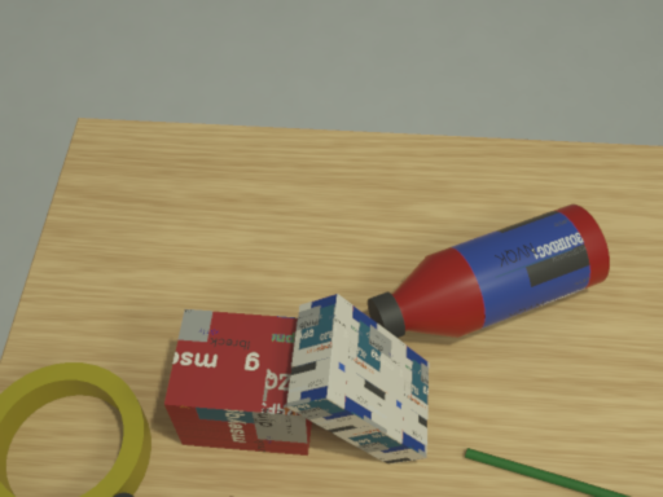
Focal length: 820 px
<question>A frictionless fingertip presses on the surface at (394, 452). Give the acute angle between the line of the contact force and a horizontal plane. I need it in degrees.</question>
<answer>0</answer>
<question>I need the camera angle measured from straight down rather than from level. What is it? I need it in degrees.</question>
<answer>34</answer>
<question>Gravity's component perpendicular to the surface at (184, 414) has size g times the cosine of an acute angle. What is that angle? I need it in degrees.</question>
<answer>90</answer>
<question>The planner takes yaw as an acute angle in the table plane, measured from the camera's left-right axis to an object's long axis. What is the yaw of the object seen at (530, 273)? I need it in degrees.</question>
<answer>22</answer>
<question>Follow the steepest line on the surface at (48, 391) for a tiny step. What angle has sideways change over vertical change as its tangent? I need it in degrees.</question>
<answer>0</answer>
